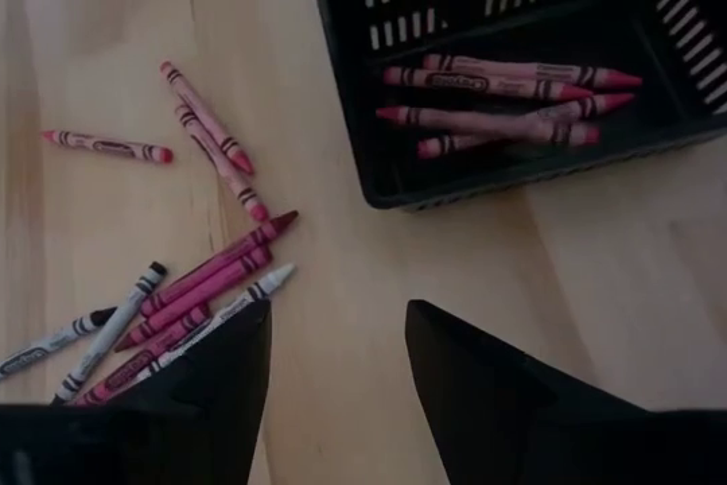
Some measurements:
Q1. distance gripper fingertips→the silvery-grey crayon at pixel (265, 287), in millimeters?
A1. ~97 millimeters.

Q2. How long is a straight line from the fingertips to the maroon crayon at pixel (146, 356), in millimeters?
A2. ~135 millimeters.

Q3. left or right of the gripper, the pinkish-red crayon at pixel (256, 257)?
A3. Left.

Q4. would 48 millimeters of forward travel leave the gripper short of the pinkish-red crayon at pixel (256, 257)
A4. Yes.

